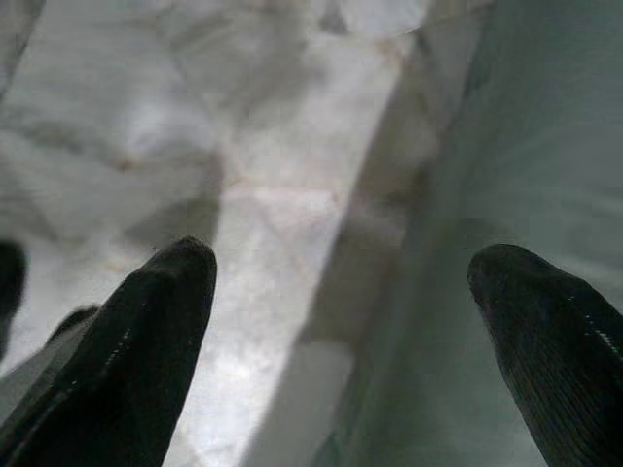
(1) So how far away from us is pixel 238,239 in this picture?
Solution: Approximately 0.674 m.
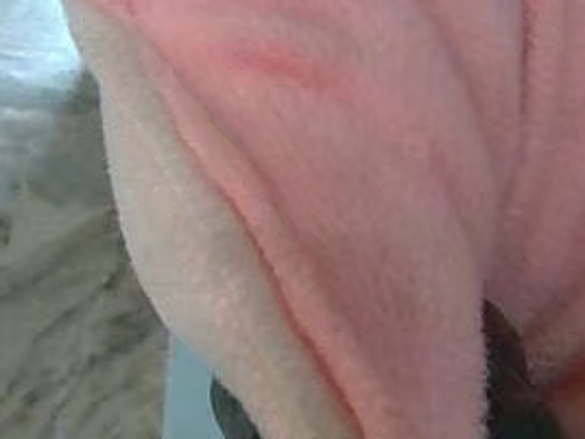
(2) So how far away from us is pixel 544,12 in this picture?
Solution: Approximately 0.097 m.
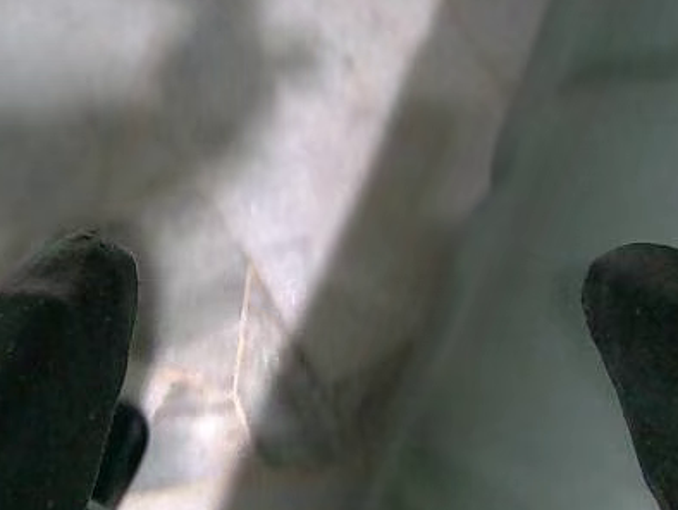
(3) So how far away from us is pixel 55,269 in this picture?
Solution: Approximately 0.084 m.
